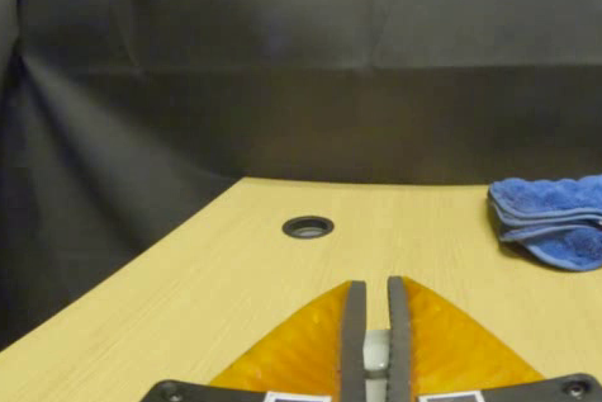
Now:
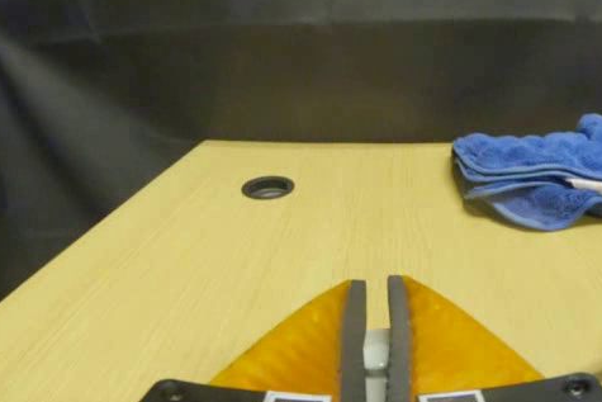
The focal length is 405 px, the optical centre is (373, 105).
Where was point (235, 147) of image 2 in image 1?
[275, 186]
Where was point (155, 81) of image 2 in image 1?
[196, 117]
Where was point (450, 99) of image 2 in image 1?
[488, 143]
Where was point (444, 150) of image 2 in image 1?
[481, 193]
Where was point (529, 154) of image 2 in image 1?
[564, 198]
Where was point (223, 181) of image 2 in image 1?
[264, 219]
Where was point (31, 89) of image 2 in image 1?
[70, 117]
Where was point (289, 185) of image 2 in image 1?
[328, 225]
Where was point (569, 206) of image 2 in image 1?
[601, 247]
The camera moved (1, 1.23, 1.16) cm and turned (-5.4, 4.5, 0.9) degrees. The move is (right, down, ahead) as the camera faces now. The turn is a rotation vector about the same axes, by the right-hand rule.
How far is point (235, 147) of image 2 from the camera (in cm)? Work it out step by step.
In image 1: (275, 186)
Lens distortion: too large to triangulate
Depth by eye ≈ 55.3 cm
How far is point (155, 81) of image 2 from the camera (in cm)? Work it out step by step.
In image 1: (196, 117)
Lens distortion: too large to triangulate
Depth by eye ≈ 52.1 cm
